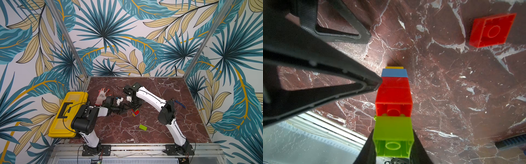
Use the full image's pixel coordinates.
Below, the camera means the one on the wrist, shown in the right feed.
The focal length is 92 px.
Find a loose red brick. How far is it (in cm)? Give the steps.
Position in the image: (492, 30)
Edges: (490, 15), (495, 45)
Size in the image = sqrt((495 - 490)^2 + (45 - 15)^2) = 30 px
True size ≈ 3.6 cm
Depth = focal length * true size / size in the image = 92 * 3.6 / 30 = 11.0 cm
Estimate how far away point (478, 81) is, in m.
0.177
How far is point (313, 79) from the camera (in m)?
0.195
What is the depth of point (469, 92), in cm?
19.1
